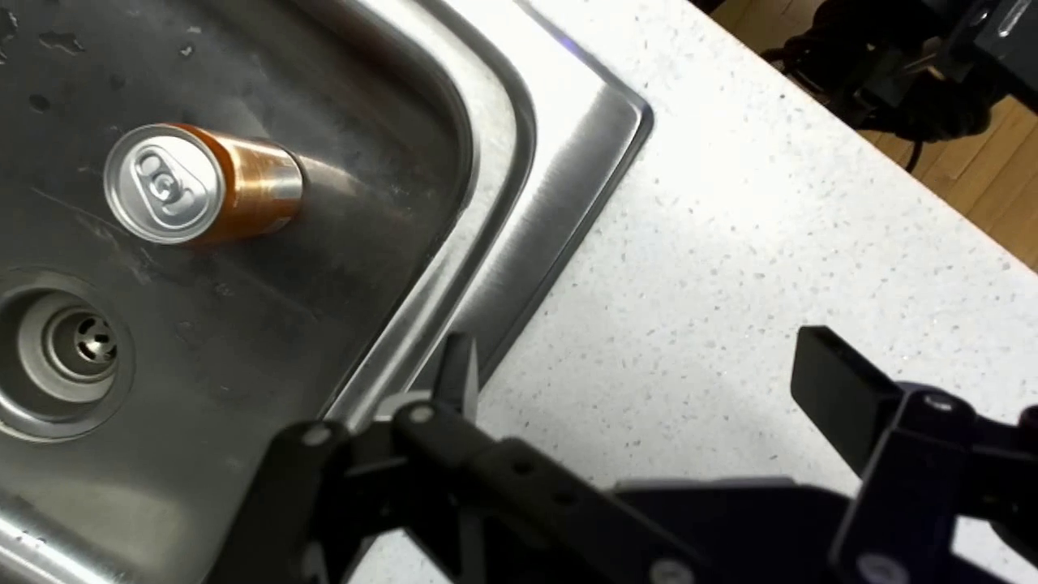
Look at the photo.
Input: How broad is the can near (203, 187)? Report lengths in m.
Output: Around 0.051 meters
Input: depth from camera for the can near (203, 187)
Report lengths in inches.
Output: Around 10.7 inches
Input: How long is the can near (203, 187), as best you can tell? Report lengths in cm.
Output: Around 10.5 centimeters
